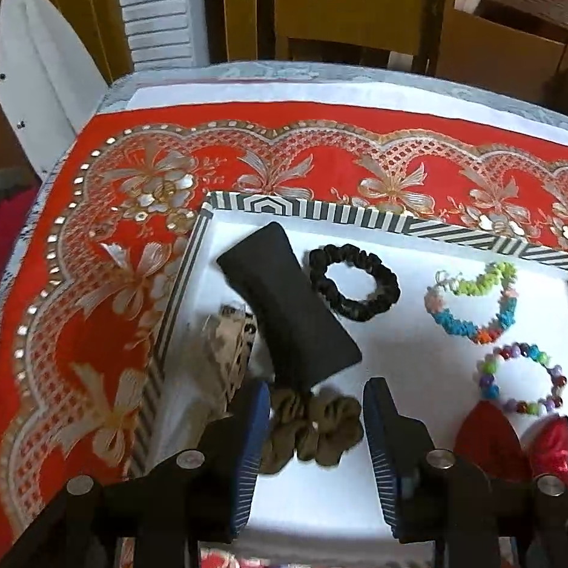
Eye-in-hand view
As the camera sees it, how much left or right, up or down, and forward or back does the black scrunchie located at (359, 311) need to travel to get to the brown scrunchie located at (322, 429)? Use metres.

left 0.025 metres; down 0.065 metres; back 0.048 metres

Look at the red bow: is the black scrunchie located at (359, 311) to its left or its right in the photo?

left

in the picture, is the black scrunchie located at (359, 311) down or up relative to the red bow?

up

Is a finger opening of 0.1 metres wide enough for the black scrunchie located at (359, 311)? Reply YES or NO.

YES

